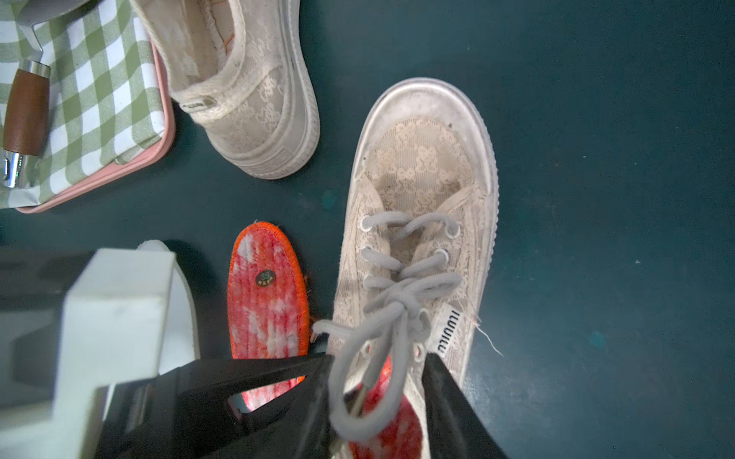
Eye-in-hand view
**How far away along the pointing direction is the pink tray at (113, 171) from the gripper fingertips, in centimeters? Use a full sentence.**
Along the tool axis, the pink tray at (113, 171) sits beyond the tool tip by 18 cm.

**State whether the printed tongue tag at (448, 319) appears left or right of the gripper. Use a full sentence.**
From the hand's current position, the printed tongue tag at (448, 319) is to the right.

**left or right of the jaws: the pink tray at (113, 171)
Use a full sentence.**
Measured against the claw, the pink tray at (113, 171) lies left.

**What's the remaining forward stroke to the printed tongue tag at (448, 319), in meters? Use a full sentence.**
Measured along the approach axis, the fingertips are short of the printed tongue tag at (448, 319) by 0.04 m.

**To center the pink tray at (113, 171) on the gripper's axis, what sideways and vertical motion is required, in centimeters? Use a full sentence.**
The in-plane displacement from the gripper axis to the pink tray at (113, 171) amounts to 25 cm left and 2 cm up.

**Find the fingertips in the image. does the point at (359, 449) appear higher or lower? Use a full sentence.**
The point at (359, 449) is lower in the image.

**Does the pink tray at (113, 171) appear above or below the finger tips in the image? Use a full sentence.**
The pink tray at (113, 171) appears above the finger tips in the image.

